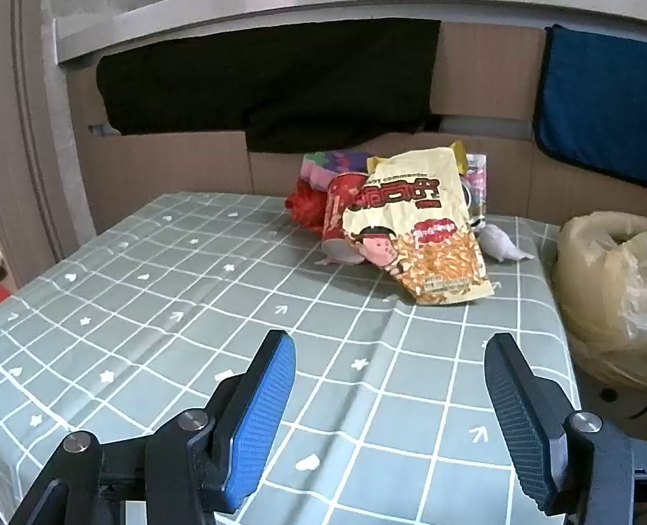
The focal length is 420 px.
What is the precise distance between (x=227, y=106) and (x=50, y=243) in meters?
0.567

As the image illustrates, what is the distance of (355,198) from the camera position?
0.418m

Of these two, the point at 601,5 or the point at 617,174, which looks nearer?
the point at 601,5

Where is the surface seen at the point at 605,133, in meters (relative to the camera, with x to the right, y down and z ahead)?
(0.367, -0.166, 0.438)

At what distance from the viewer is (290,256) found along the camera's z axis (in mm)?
487

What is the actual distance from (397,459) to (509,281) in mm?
247

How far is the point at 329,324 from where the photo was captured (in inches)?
14.46

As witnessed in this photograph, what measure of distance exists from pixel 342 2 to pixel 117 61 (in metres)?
0.457

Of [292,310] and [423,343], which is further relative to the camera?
[292,310]

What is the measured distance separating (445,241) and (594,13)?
1.172ft

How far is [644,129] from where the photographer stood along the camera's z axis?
41.0 cm

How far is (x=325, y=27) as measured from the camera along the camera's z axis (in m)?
0.514

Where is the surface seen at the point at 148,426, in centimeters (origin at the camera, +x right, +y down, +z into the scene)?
(-12.8, 11.8, 26.5)

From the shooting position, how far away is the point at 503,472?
21.3cm

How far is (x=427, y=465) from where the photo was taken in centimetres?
22.8

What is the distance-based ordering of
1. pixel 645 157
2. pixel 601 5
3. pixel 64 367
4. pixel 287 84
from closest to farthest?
pixel 64 367, pixel 601 5, pixel 645 157, pixel 287 84

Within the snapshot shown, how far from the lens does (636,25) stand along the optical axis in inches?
14.11

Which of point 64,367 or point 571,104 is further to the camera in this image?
point 571,104

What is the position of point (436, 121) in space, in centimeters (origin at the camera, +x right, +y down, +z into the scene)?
(15.5, -19.8, 54.3)

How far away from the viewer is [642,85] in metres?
0.385

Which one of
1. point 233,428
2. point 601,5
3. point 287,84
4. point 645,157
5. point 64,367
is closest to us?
point 233,428

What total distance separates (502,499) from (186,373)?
0.807 feet

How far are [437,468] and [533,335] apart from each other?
163mm
